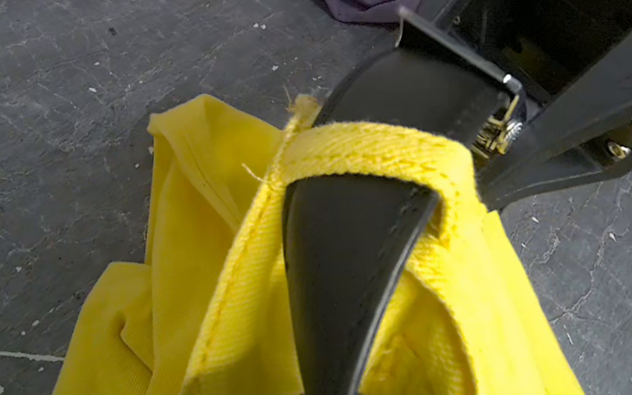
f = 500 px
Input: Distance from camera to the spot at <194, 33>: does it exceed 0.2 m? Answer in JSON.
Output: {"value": true}
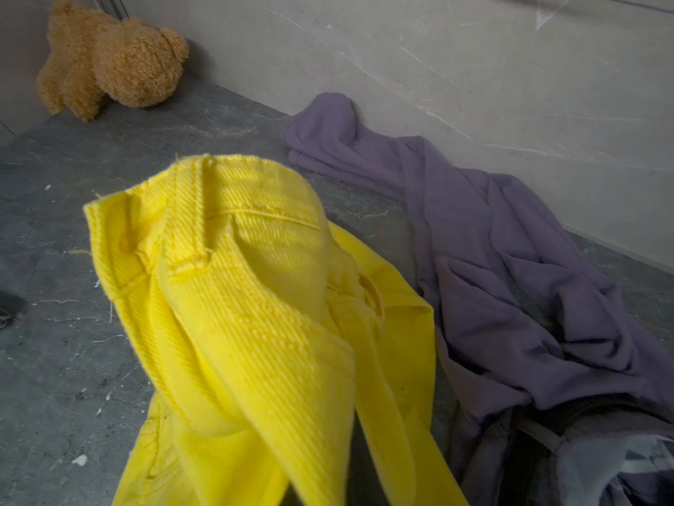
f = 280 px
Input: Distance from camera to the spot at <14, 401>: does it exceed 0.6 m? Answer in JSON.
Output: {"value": false}
